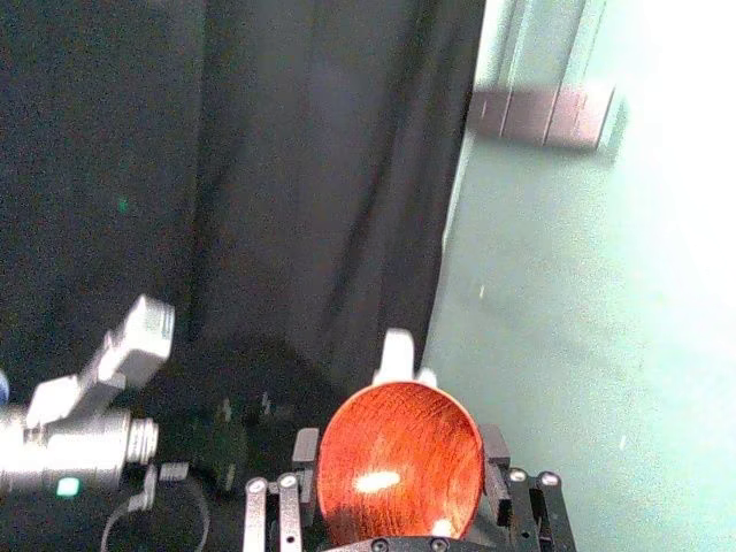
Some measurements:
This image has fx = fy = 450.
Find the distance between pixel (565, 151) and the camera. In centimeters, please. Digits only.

76.6

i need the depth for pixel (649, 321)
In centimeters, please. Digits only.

67.7

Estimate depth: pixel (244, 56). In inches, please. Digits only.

28.0

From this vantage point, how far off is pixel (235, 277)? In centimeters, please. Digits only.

83.6

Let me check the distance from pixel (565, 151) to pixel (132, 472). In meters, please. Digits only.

0.760

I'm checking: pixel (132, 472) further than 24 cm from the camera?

yes

